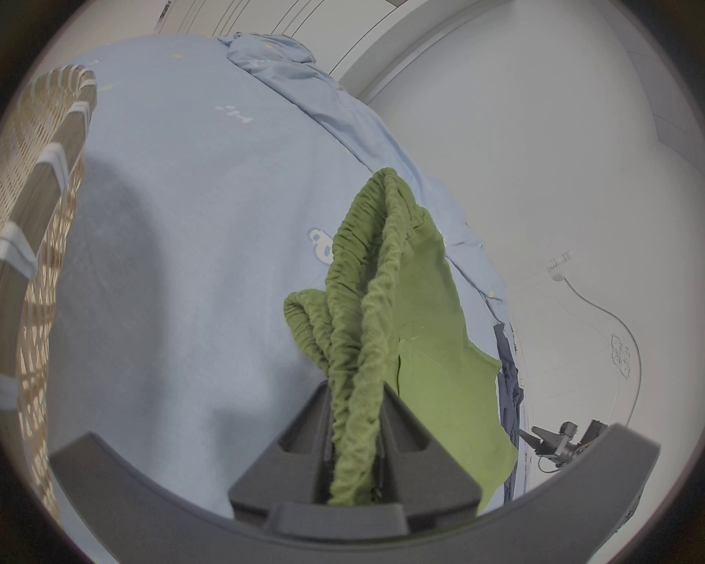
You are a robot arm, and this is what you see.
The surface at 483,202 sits 1250 mm from the camera.
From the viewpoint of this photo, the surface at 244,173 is 144 mm away.
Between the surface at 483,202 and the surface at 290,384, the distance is 1709 mm.
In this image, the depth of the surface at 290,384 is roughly 104 mm.
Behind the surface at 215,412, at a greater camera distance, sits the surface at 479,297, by 497 mm.
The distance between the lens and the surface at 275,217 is 150 mm.
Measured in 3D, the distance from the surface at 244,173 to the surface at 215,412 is 183 mm.
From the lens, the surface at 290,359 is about 112 mm away.
